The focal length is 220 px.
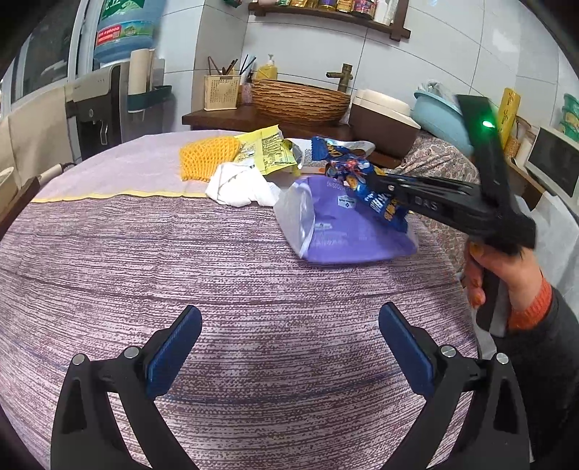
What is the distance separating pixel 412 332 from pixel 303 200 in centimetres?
16.3

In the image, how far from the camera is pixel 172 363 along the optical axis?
2.89 inches

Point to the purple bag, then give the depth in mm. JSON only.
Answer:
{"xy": [340, 228], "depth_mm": 230}

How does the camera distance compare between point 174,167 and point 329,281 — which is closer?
point 329,281

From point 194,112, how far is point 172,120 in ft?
0.422

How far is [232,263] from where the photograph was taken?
0.215 metres

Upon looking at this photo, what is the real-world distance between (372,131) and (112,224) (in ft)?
2.224

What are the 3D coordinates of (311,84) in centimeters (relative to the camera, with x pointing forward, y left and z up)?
(89.2, -10.6, 77.8)

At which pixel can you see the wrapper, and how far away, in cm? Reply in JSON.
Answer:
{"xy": [376, 195], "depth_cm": 22.4}

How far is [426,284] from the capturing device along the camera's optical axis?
244 mm

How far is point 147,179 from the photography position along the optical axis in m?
0.292

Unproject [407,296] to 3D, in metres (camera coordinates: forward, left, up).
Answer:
(0.223, -0.133, -0.061)

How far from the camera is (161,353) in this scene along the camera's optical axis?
68 millimetres

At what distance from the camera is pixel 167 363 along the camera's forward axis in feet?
0.230

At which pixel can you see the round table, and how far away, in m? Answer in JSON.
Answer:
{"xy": [181, 275], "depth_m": 0.191}

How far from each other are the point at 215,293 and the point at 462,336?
282mm

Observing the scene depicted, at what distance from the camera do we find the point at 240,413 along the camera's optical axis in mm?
117

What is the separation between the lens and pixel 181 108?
0.707m

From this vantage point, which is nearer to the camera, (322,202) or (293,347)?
(293,347)

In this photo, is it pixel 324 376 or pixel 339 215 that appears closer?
pixel 324 376
